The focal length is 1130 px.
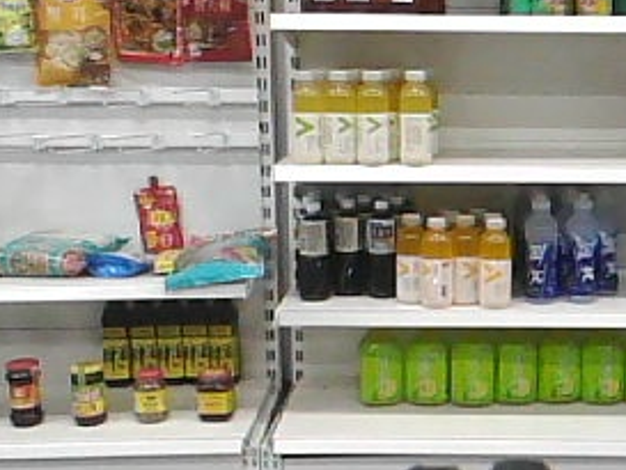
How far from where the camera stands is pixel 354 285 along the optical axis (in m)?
2.385

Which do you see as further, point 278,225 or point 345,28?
point 278,225

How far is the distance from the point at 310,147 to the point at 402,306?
369mm

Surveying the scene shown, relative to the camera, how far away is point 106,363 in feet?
8.270

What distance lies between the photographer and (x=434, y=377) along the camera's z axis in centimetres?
238.1

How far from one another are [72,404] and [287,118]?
0.777 m

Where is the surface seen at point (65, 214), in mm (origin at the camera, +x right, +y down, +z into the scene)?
(-544, -44, 2634)

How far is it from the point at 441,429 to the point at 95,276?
2.529 feet

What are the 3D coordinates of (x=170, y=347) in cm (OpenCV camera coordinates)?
(-30.3, 24.3, 250.3)

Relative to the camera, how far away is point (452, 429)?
90.37 inches

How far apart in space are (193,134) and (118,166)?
18.5 centimetres

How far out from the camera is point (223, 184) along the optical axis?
258.3 centimetres

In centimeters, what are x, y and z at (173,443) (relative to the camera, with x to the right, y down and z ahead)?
(-27.7, 41.8, 232.3)

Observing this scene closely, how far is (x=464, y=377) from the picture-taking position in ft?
7.793

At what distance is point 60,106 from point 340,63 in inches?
24.32

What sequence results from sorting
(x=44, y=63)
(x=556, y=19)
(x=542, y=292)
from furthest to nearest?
1. (x=44, y=63)
2. (x=542, y=292)
3. (x=556, y=19)

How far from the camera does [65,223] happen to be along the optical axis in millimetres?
2638

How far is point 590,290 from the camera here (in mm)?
2287

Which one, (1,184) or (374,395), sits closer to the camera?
(374,395)

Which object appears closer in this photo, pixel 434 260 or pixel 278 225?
pixel 434 260

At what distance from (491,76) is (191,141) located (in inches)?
26.45

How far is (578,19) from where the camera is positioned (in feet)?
6.967

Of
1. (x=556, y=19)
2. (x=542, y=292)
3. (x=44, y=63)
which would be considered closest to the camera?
(x=556, y=19)
